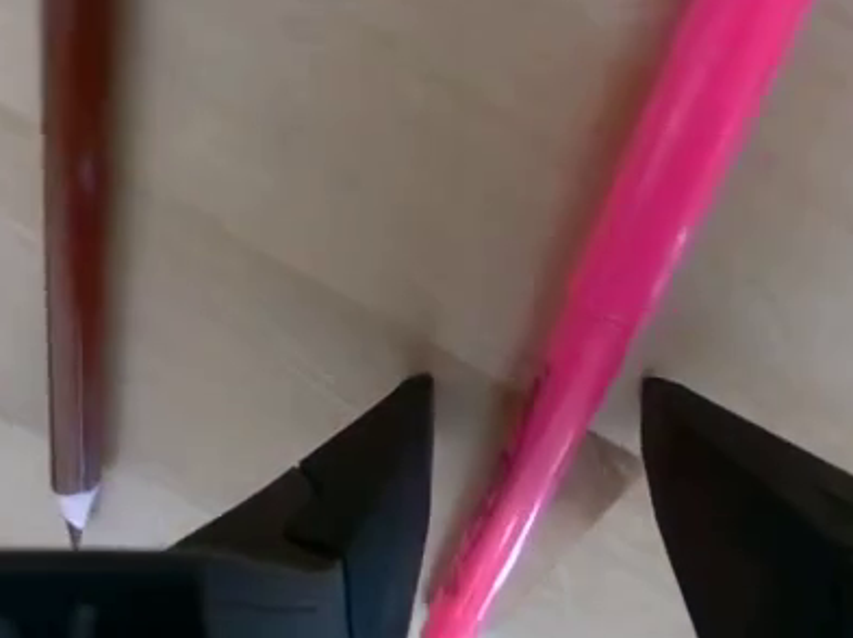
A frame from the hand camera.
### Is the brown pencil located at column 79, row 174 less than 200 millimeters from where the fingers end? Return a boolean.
True

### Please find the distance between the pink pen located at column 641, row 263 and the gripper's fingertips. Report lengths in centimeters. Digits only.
3.4

